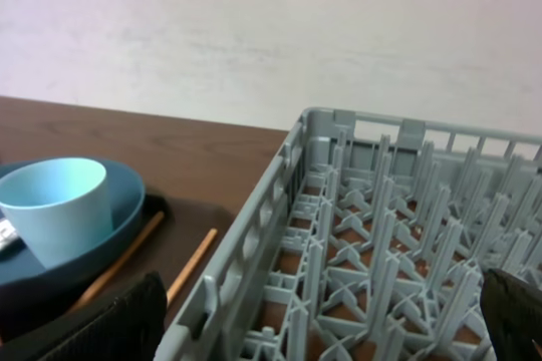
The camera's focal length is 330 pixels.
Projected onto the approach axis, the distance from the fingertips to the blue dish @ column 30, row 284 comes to 10.7 cm.
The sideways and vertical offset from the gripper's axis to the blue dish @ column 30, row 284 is 20.7 cm left and 9.5 cm down.
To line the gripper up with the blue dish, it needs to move 20.7 cm left.
